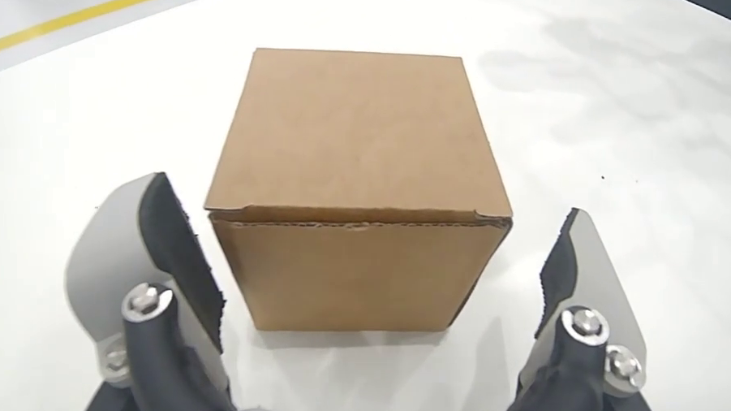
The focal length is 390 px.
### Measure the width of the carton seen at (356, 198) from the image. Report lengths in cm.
7.8

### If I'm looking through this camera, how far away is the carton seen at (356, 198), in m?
0.100

